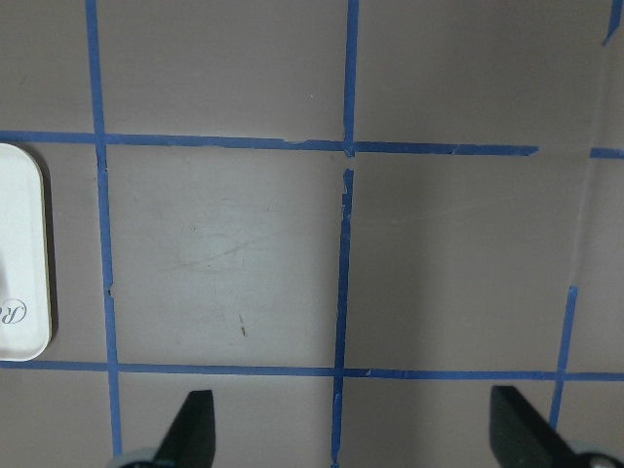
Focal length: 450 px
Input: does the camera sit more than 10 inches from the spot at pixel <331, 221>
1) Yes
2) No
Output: 1
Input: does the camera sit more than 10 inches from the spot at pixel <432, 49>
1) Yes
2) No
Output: 1
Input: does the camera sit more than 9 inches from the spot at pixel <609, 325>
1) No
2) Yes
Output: 2
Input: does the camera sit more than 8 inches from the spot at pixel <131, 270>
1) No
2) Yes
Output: 2
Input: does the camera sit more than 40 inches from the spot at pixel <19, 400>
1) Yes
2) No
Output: 2
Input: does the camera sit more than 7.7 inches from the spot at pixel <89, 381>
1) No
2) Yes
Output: 2
